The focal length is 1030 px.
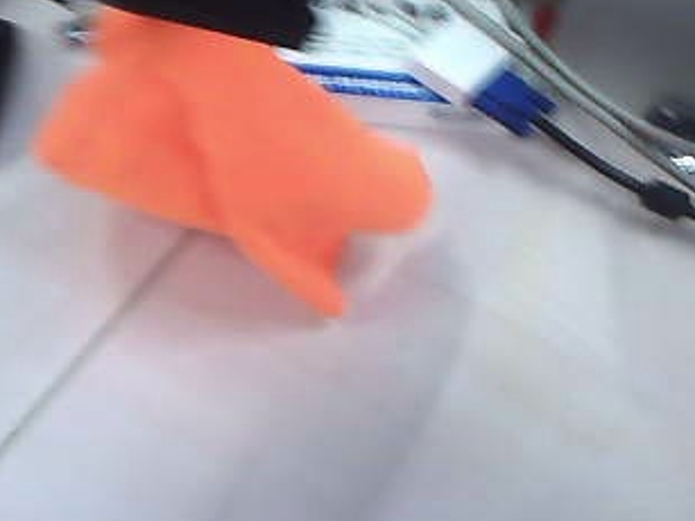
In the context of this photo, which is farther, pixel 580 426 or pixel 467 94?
pixel 467 94

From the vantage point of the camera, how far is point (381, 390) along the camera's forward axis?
47.6 cm

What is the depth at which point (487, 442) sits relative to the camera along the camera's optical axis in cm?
47.0

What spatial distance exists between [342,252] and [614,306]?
13.6 centimetres

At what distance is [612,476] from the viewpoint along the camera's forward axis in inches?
18.50

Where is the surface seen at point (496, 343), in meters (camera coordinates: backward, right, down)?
(-0.502, 0.070, 0.039)

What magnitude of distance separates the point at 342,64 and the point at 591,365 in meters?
0.206

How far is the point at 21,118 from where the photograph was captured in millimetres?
537

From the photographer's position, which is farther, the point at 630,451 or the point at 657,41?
the point at 657,41

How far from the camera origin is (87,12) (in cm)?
59.4

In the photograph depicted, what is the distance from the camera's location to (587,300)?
52.5 cm

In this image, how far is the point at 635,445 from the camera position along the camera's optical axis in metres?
0.481

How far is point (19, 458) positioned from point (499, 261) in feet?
0.825

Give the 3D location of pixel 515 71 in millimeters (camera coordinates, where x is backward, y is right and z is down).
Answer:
(-566, 91, -103)

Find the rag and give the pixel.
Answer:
(222, 148)

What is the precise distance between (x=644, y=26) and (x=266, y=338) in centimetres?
26.4

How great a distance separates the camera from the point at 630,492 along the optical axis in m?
0.467

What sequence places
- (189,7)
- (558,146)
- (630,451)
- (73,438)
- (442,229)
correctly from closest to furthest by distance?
(189,7) → (73,438) → (630,451) → (442,229) → (558,146)
